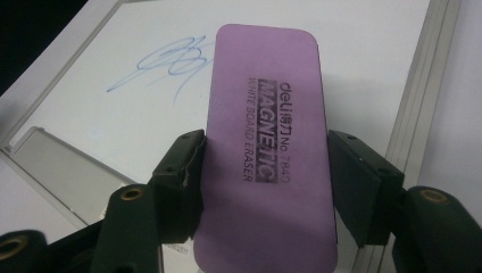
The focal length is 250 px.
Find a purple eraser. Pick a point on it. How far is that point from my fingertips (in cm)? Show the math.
Where the fingertips would meet: at (260, 150), depth ≈ 11.2 cm
Purple eraser: at (266, 232), depth ≈ 8.3 cm
Ahead = object depth - fingertip depth = 8.3 - 11.2 = -2.9 cm
Right of the fingertips ≈ 0.0 cm
Down from the fingertips ≈ 2.6 cm
Total distance = √(ahead² + right² + down²) = √((-2.9)² + 0.0² + 2.6²) = 3.9 cm
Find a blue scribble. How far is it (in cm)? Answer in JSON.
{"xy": [177, 59], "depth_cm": 26.6}
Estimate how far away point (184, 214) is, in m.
0.072
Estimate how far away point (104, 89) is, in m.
0.299
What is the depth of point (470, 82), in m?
0.147
